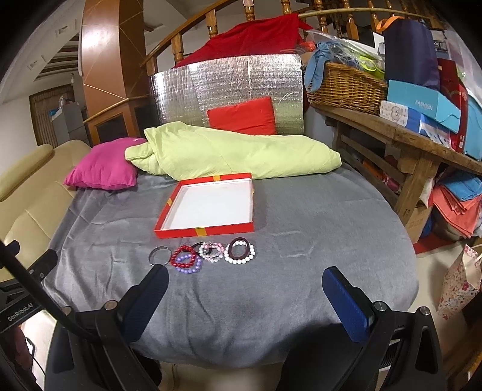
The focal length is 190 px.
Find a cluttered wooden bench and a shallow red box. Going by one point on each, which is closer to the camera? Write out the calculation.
Cluttered wooden bench: at (392, 135), depth ≈ 38.2 cm
Shallow red box: at (208, 231), depth ≈ 44.2 cm
Compare the depths: 38.2 < 44.2
Closer to the camera: cluttered wooden bench
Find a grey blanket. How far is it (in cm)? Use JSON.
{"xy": [316, 241], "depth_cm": 39.9}
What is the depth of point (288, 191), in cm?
57.7
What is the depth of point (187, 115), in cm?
107.9
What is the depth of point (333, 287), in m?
0.094
